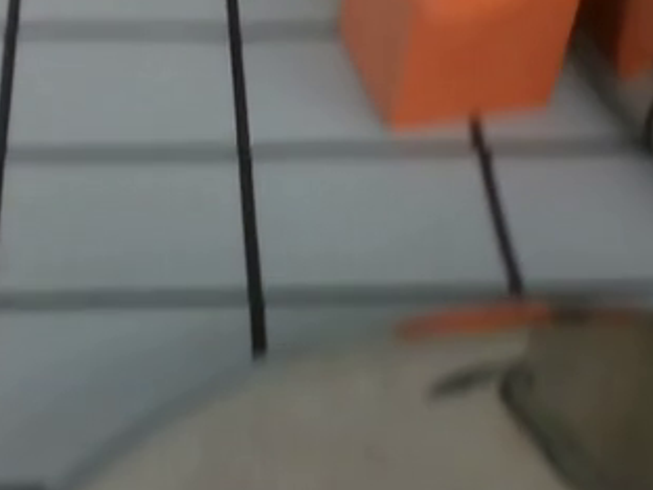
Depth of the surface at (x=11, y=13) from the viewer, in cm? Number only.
29.4
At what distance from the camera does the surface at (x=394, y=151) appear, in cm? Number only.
26.9
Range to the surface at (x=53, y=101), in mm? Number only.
272
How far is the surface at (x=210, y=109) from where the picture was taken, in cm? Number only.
27.4
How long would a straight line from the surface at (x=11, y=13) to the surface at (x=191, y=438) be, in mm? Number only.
157
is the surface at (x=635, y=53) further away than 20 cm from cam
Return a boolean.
true
